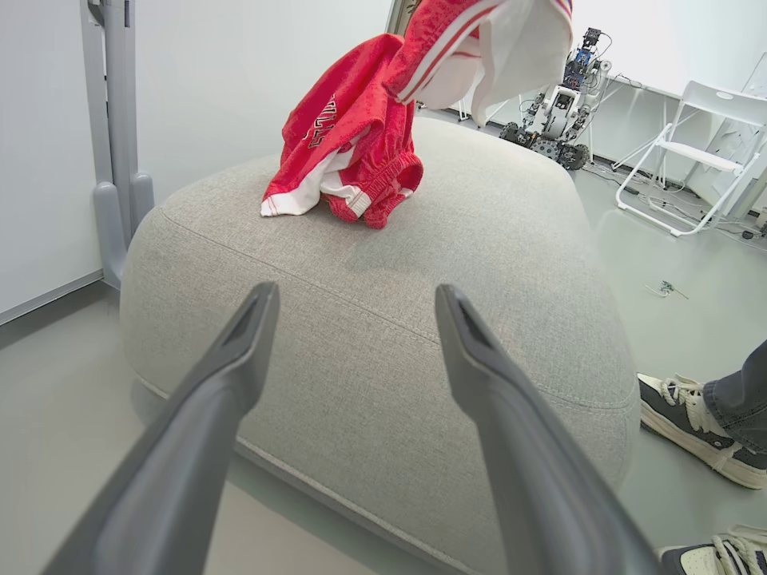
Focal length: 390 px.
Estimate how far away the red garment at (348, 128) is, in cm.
37.4
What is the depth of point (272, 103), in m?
0.929
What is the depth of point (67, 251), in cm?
60.7
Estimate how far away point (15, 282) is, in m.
0.549
